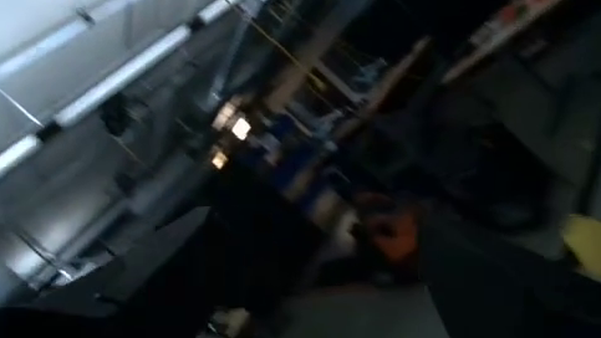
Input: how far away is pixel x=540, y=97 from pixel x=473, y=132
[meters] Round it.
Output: That's roughly 1.34 m.
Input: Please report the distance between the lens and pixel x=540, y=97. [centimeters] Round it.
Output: It's 348 cm away.
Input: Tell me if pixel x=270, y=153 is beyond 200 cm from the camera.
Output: Yep
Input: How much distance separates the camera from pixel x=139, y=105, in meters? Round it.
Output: I'd estimate 4.32 m.
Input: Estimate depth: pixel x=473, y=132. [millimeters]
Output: I'd estimate 2612 mm.
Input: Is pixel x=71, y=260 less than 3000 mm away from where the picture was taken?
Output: Nope
